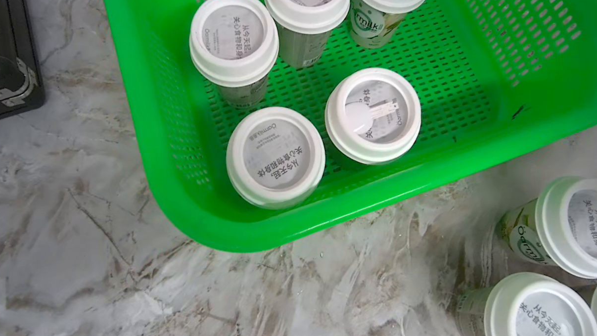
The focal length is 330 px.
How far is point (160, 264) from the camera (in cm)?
28.9
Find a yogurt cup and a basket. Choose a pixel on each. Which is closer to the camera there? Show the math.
Yogurt cup: at (232, 37), depth ≈ 25.3 cm
Basket: at (509, 52), depth ≈ 32.4 cm
Comparison: 25.3 < 32.4
Closer: yogurt cup
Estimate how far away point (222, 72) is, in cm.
24.9
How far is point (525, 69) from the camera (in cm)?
31.5
